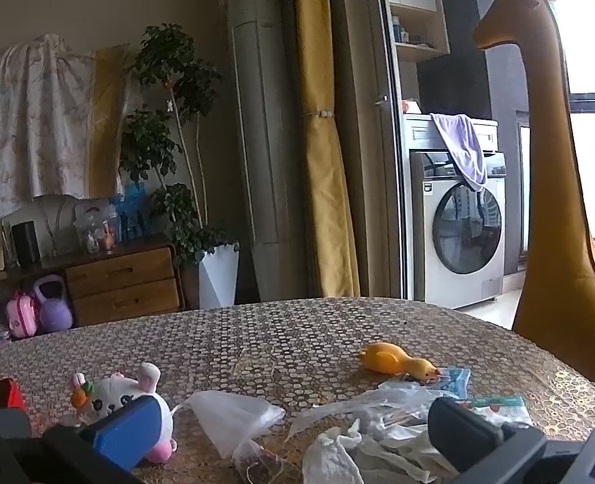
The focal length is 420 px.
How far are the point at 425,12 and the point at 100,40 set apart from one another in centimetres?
182.7

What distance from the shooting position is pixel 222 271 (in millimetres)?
1950

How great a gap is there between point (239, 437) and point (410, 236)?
156.7 cm

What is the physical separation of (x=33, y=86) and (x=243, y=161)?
1.14m

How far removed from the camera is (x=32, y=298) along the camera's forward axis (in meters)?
1.65

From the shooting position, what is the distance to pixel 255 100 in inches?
71.65

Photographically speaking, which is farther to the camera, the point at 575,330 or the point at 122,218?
the point at 122,218

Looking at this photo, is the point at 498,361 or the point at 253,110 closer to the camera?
the point at 498,361

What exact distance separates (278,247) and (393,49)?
3.402 ft

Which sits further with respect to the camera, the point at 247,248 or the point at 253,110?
the point at 247,248

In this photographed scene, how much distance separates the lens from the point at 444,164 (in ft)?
6.17

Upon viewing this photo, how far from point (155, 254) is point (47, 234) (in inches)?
26.42

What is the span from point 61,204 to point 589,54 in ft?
10.65

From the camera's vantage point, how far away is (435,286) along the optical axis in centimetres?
194.0

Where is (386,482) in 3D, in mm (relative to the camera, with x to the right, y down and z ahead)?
(75, 197, 301)

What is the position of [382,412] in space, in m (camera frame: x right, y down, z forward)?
(0.082, 0.162, 0.374)

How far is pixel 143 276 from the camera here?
1.78 m

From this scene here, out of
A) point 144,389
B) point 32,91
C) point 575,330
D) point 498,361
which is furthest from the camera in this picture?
point 32,91

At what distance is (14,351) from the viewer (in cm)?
70.3

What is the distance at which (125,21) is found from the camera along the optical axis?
181.0 cm

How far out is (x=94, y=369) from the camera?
0.61m

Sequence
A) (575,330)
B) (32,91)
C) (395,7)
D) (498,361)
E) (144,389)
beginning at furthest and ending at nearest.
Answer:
(395,7) > (32,91) > (575,330) > (498,361) > (144,389)

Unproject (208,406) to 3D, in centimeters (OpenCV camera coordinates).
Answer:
(-10.3, 18.4, 44.3)
